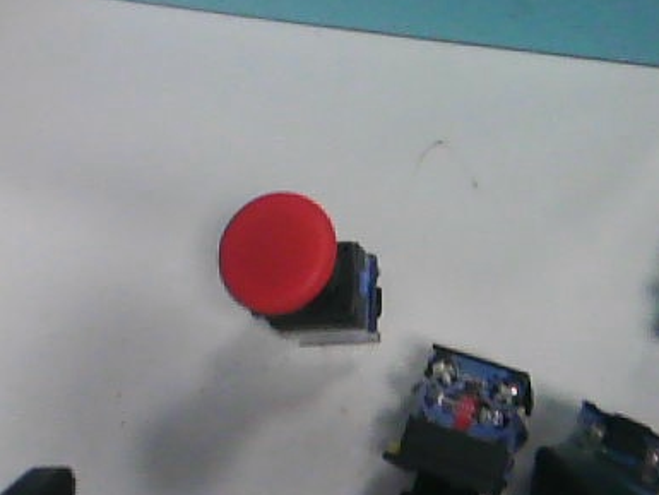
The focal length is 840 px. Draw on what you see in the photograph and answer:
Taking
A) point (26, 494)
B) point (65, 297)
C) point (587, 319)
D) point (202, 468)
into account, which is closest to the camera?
point (26, 494)

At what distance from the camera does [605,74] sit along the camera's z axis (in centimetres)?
31.0

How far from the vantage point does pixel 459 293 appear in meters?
0.304

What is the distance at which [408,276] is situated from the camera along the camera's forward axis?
311 mm

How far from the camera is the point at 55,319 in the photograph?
347 millimetres

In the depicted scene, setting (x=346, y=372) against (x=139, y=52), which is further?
(x=139, y=52)

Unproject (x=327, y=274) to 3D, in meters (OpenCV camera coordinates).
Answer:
(-0.001, 0.008, 0.251)

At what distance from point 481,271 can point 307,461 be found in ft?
0.306

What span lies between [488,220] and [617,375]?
0.070 meters

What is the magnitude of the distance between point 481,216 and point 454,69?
61mm

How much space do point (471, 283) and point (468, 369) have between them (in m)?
0.047

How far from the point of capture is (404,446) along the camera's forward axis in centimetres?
26.4

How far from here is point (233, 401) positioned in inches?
12.50

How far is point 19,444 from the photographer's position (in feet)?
1.105

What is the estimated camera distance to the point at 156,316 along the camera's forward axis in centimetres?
33.6

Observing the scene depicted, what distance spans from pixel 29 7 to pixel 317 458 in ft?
0.810

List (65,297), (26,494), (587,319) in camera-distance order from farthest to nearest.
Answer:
(65,297), (587,319), (26,494)

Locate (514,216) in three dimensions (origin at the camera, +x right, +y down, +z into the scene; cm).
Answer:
(6.7, -1.1, 30.6)

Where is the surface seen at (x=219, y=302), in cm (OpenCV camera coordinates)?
(-4.3, 2.2, 33.0)

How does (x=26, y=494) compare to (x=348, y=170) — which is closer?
(x=26, y=494)

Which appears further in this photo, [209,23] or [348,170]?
[209,23]

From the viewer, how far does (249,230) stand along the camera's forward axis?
25.7cm

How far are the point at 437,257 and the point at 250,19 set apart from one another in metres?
0.133
